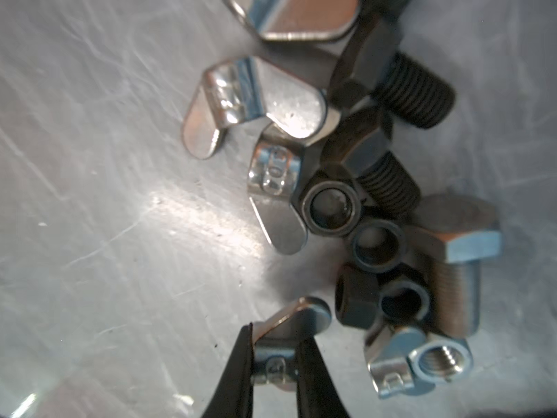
Need depth of the point at (536, 89) from the camera. Give it in inches. Roughly is fine. Format: JSON
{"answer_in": 3}
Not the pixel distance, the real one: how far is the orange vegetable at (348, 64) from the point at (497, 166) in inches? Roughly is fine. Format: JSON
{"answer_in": null}
Of the point at (170, 334) and the threaded silver nut at (439, 358), which lies nearer to the camera? Format: JSON
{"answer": "threaded silver nut at (439, 358)"}
How far into the scene is the point at (85, 194), counting from the camera in inches? Roughly is fine. Format: JSON
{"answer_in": 4}
